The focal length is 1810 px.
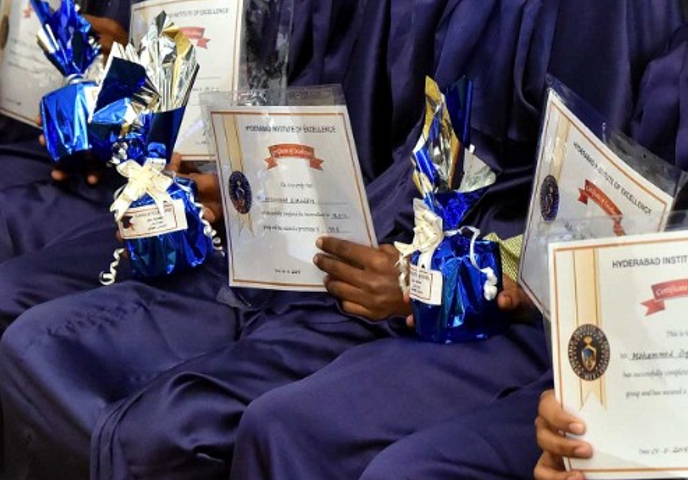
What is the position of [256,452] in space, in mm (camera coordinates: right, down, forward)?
(-132, 321, 2783)

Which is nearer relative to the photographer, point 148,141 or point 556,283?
point 556,283

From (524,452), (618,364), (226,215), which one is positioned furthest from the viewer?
(226,215)

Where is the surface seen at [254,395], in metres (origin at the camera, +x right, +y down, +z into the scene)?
(-0.14, 0.25, 2.94)

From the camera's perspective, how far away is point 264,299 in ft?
10.8

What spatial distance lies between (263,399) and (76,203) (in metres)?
1.21

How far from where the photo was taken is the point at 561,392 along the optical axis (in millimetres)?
2338

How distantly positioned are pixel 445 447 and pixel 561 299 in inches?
16.1

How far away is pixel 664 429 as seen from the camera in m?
2.22

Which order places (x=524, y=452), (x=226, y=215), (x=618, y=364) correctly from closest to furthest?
1. (x=618, y=364)
2. (x=524, y=452)
3. (x=226, y=215)

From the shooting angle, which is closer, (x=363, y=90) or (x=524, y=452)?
(x=524, y=452)

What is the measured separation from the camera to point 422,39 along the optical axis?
3.23 meters

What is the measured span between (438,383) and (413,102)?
632 millimetres

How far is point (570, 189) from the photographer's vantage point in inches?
101

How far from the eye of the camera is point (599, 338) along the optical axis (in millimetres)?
2265

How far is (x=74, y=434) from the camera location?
3.08 meters

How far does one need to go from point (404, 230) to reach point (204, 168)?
24.7 inches

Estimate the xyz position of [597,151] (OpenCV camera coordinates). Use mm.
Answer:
(348, -121, 2462)

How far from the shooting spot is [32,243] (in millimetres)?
3810

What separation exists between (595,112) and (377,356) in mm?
554

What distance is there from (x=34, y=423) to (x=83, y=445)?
0.56 feet

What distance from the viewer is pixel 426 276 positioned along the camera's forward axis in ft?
9.38

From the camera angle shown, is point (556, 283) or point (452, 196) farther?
point (452, 196)
